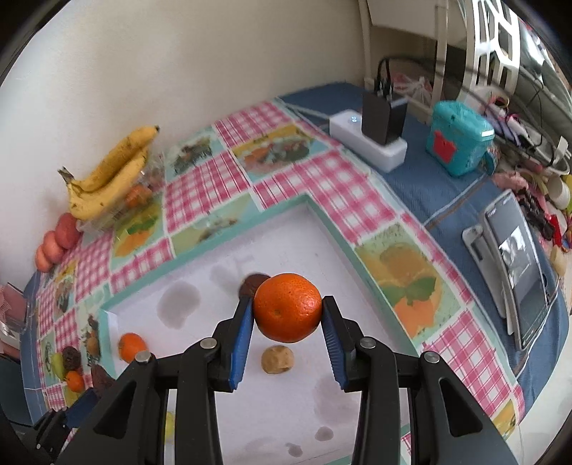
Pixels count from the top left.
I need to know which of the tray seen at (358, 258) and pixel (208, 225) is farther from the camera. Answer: pixel (208, 225)
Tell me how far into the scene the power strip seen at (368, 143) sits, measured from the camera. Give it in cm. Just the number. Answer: 24.2
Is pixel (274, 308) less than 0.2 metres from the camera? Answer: yes
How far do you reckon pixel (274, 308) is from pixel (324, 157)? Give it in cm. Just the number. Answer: 22.0
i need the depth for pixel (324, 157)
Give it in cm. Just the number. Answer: 26.3
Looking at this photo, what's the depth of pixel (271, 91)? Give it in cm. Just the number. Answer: 38.6
